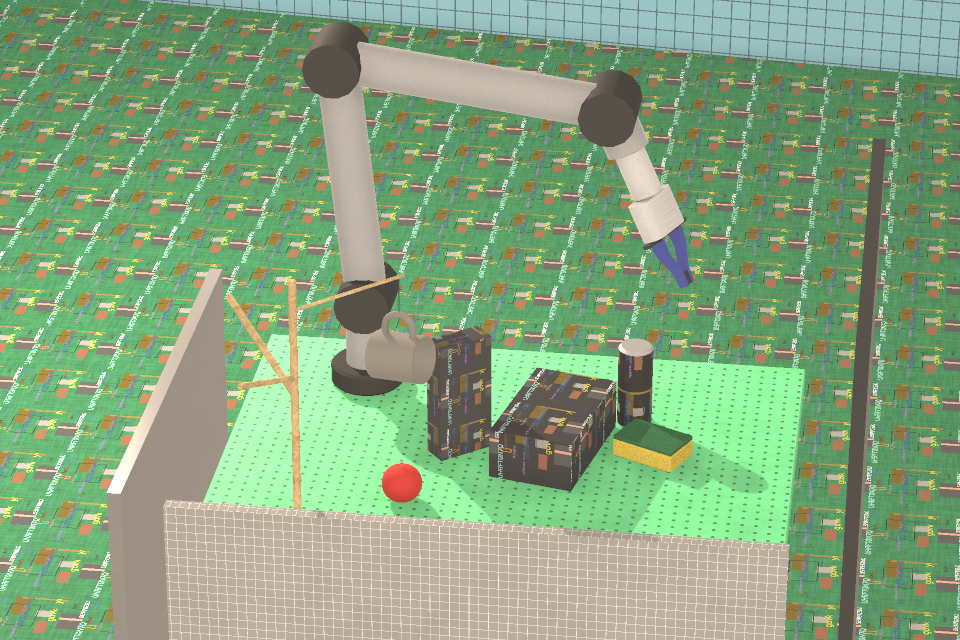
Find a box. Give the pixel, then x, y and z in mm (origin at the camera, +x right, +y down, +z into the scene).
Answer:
[460,394], at (-29, 111, 5185)

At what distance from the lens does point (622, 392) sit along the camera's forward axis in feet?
17.33

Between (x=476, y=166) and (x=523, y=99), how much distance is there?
8.084 ft

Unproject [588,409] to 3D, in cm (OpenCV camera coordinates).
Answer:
(16.2, 13.4, 519.7)

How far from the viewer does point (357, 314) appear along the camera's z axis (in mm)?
5343

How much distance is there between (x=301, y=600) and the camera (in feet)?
16.14

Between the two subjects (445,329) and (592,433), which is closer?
(592,433)

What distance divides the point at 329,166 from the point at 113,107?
2742 mm

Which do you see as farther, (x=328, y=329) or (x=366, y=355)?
(x=328, y=329)

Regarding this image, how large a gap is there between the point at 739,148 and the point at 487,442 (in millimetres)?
2612

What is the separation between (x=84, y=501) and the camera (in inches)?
249.70

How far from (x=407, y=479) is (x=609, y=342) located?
1.87m

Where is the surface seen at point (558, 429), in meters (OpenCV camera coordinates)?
(0.116, 0.162, 5.142)

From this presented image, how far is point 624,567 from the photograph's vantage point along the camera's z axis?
4822 millimetres

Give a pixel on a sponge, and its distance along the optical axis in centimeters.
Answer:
(652, 445), 519.2 centimeters

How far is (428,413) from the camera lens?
5214 mm

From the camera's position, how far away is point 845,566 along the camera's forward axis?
4813 mm

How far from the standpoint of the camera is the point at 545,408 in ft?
17.06

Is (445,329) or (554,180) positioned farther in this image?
(554,180)
